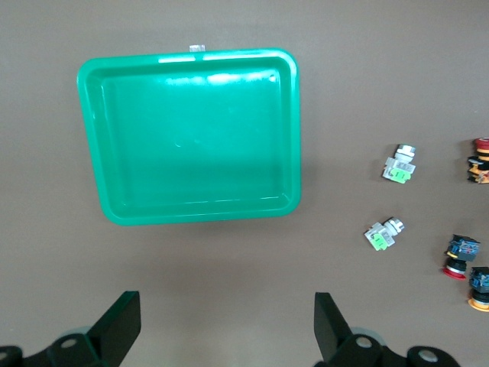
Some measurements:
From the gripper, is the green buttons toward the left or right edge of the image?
right
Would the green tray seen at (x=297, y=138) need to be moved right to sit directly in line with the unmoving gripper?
No
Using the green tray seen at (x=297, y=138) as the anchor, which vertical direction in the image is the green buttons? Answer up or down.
down
